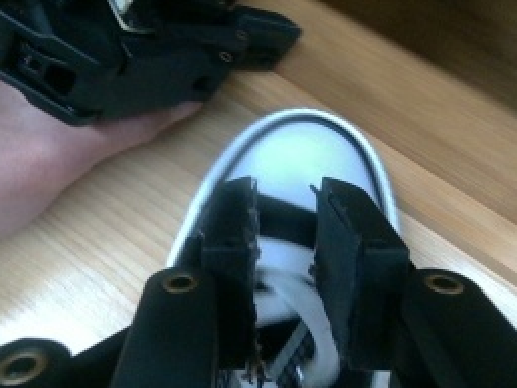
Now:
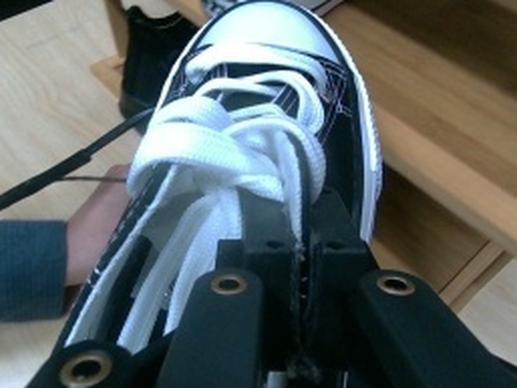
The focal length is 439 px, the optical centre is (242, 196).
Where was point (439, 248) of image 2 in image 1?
out of view
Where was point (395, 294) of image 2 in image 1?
on the gripper
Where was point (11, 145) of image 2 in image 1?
out of view
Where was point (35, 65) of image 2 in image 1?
out of view
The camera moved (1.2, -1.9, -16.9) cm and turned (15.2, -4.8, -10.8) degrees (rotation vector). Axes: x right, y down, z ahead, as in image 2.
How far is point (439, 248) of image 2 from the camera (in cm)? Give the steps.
Match in image 1: out of view, so can't triangulate
Depth by eye ≈ 38.5 cm
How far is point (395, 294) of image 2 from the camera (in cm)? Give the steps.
Match in image 1: it moves with the camera, so can't triangulate
Depth by eye ≈ 7.0 cm
